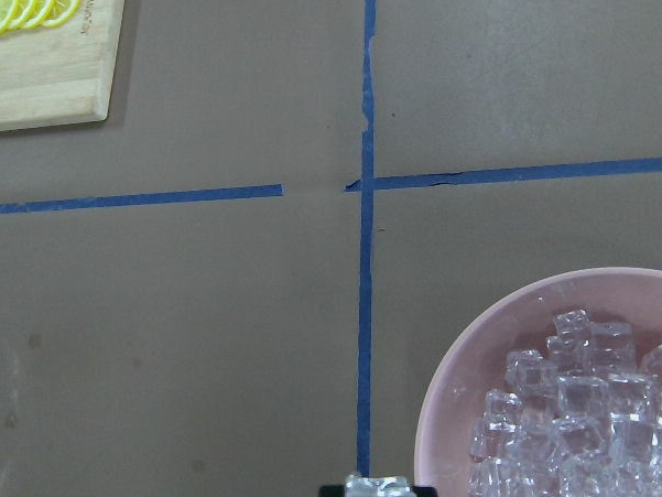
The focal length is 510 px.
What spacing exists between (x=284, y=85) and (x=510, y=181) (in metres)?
0.210

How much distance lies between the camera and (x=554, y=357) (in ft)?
1.022

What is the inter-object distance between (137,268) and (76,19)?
0.882 feet

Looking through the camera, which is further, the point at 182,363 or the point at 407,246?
the point at 182,363

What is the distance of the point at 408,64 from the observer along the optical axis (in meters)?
0.419

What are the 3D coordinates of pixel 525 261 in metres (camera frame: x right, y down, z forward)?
(0.139, 0.009, 0.362)

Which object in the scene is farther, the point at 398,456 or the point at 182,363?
the point at 182,363

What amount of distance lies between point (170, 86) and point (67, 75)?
0.352ft

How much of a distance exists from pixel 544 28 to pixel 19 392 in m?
0.540

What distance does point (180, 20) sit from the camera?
49.6 centimetres

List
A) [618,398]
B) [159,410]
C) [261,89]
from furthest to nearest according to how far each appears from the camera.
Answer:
[261,89], [159,410], [618,398]

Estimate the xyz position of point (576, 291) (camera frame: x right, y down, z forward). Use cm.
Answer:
(13.4, 2.3, 27.7)

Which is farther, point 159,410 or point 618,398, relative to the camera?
point 159,410

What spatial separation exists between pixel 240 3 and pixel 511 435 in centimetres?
43.1

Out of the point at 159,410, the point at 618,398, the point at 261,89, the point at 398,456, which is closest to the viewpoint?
the point at 618,398

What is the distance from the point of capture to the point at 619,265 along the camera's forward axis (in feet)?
1.132

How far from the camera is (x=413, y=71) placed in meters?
0.416

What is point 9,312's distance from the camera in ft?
1.564

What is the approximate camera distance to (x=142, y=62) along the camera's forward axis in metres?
0.497

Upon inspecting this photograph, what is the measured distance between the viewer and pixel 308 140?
16.91 inches

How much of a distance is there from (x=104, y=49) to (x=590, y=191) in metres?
0.453

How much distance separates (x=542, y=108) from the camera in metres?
0.381

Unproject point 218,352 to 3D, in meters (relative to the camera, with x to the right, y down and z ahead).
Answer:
(-0.090, 0.083, 0.412)
